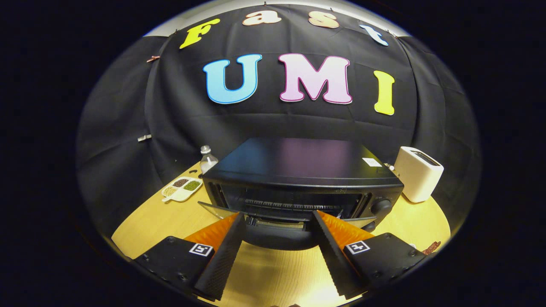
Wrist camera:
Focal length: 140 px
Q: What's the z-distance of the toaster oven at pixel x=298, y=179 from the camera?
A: 18.5 centimeters
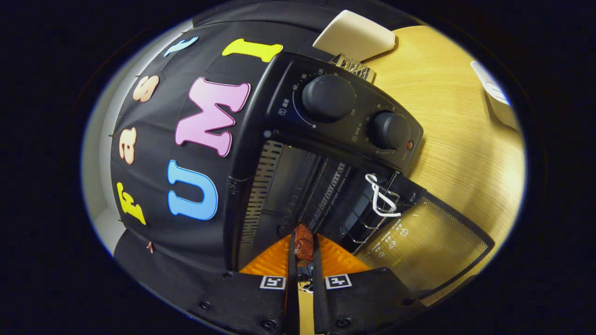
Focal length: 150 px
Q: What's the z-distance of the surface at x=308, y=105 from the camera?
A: 8.8 centimeters
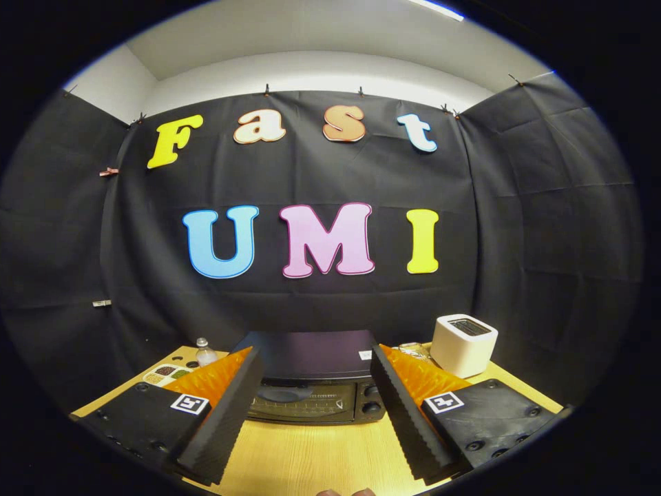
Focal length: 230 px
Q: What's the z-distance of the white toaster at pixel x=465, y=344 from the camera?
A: 45.3 centimeters
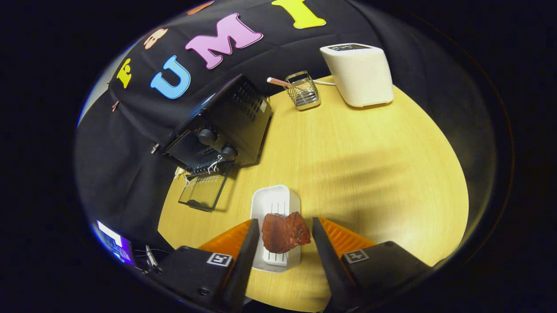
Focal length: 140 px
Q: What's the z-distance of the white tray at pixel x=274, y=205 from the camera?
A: 22.7 centimeters
